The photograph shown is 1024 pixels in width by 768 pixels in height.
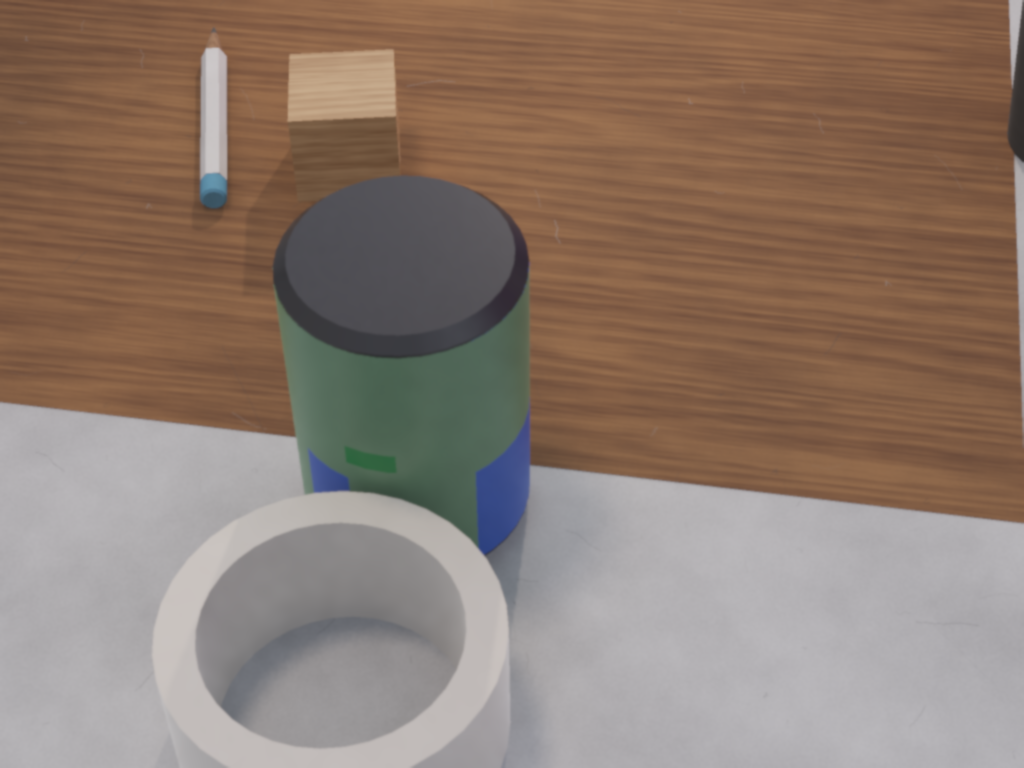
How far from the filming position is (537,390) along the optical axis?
64.0 centimetres

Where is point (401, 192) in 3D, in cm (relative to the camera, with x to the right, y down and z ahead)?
(-3.3, -5.7, 54.5)

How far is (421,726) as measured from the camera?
1.623 ft

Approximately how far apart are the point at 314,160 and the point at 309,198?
0.063 feet

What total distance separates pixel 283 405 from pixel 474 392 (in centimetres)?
12.8

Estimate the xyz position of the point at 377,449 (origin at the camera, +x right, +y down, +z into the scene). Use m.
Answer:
(-0.039, 0.019, 0.537)

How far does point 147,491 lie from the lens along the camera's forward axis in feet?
2.006

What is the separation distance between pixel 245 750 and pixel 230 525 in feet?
0.251

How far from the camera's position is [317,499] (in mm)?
547

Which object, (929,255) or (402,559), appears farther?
(929,255)

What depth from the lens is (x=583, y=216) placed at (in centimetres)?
69.9

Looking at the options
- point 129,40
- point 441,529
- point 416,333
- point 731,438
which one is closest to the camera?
point 416,333

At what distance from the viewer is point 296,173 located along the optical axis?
2.280 ft

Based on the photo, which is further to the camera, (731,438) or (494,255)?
(731,438)

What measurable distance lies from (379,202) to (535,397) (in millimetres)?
121

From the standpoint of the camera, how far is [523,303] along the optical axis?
527 mm

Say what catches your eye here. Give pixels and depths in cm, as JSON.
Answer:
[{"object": "can", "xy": [411, 349], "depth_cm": 50.6}]

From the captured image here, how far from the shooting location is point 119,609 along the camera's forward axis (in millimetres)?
580
